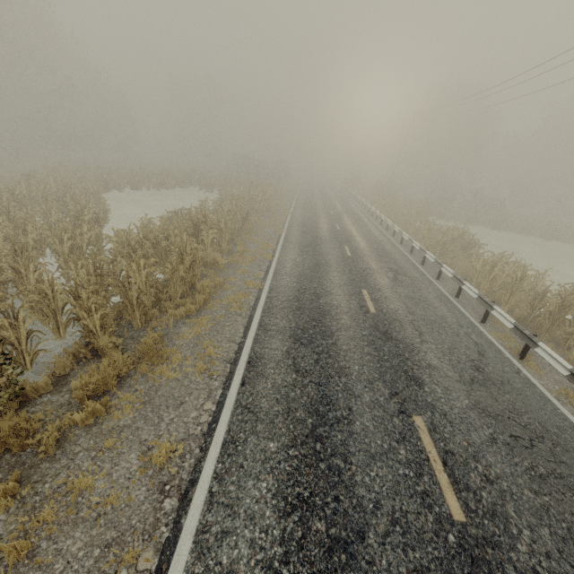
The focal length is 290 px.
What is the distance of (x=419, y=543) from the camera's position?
3.69 m

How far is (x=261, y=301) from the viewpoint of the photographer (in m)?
9.36

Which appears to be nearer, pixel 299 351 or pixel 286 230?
pixel 299 351

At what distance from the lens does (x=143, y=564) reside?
11.1 feet

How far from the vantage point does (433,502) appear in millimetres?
4160

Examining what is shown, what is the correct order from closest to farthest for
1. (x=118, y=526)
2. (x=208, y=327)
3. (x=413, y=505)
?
1. (x=118, y=526)
2. (x=413, y=505)
3. (x=208, y=327)

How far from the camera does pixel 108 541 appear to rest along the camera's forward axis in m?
3.58

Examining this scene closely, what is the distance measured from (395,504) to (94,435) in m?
4.84

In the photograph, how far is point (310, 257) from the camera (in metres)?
13.7

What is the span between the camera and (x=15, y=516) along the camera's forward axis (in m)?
3.70

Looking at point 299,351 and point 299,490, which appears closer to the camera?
point 299,490

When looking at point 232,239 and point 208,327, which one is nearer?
point 208,327

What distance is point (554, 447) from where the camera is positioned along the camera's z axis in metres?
5.36

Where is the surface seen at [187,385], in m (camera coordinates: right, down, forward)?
(-2.08, 2.06, 6.01)

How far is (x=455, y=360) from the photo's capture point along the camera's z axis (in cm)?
744

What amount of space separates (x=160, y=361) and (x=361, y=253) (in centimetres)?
1166

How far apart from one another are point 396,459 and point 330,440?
1.10 metres

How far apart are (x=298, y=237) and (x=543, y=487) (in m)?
14.3

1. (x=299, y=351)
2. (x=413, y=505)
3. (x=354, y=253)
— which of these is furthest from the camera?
(x=354, y=253)

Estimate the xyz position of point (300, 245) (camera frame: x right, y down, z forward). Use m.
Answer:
(0.75, -2.26, 15.52)

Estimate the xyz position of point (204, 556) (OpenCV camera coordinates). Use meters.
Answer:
(-0.99, 3.20, 3.41)
